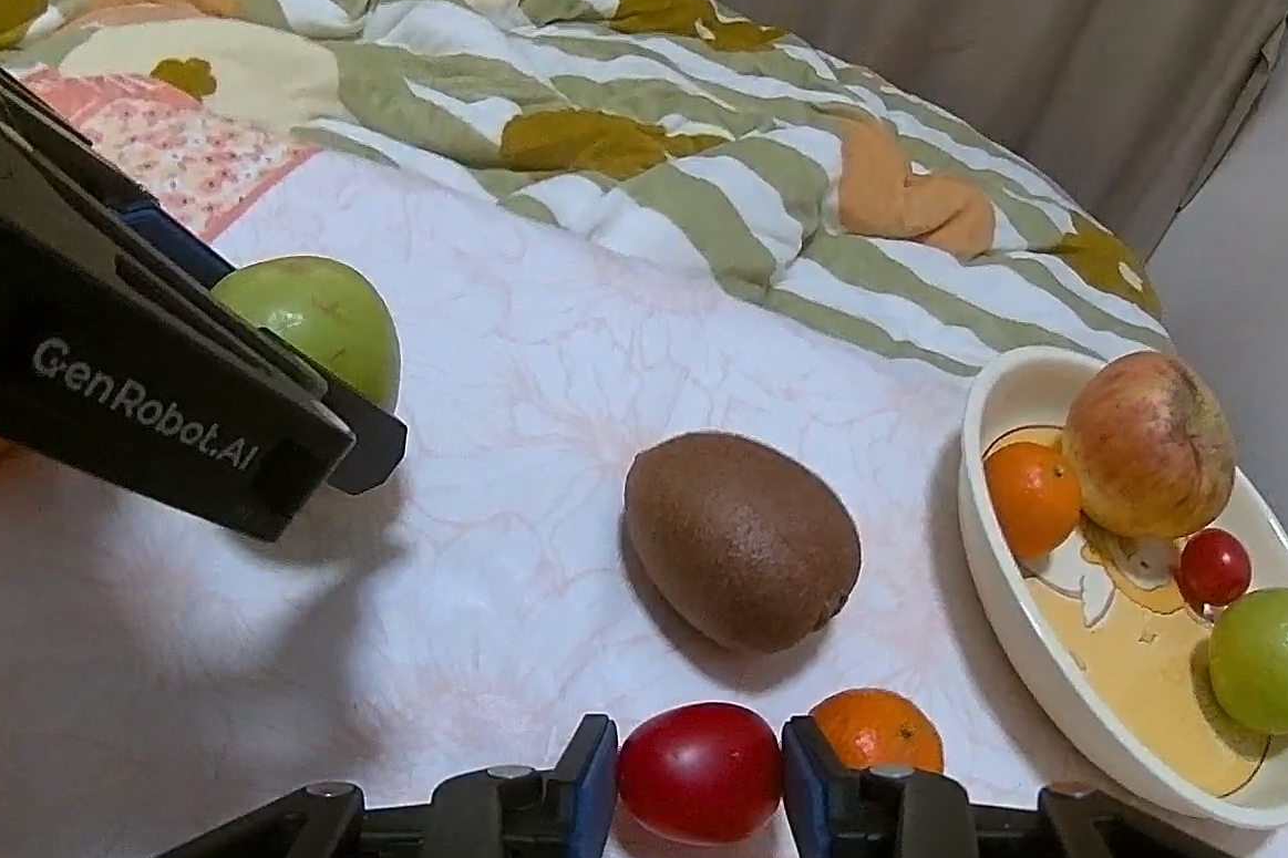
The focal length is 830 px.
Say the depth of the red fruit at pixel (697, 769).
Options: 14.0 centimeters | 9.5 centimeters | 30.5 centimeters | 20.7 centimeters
14.0 centimeters

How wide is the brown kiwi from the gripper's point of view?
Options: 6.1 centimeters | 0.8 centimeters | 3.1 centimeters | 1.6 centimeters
6.1 centimeters

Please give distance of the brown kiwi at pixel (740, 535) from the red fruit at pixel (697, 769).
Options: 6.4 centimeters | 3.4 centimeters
6.4 centimeters

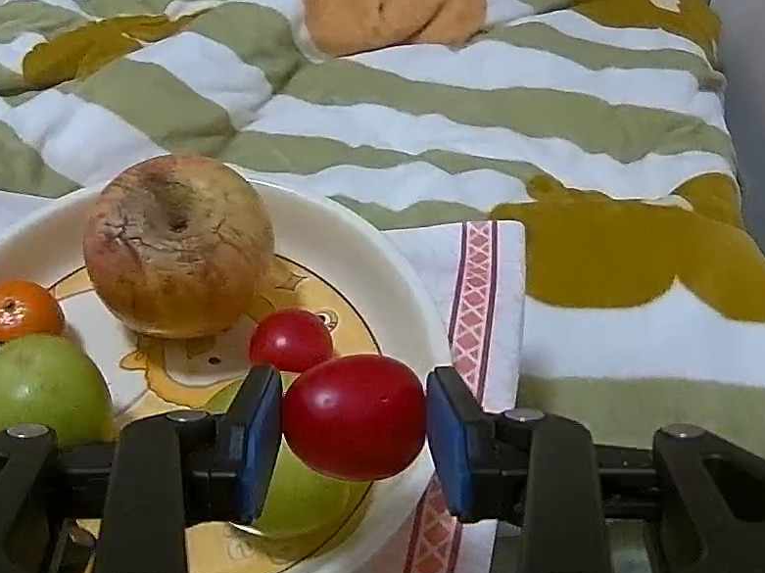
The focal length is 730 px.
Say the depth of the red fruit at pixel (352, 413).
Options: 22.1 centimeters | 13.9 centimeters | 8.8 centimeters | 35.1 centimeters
13.9 centimeters

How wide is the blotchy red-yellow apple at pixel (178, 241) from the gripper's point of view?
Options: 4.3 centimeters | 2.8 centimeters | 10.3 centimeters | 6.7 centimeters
6.7 centimeters

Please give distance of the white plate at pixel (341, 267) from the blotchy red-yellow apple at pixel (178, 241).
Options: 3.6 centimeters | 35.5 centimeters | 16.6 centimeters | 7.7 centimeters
7.7 centimeters

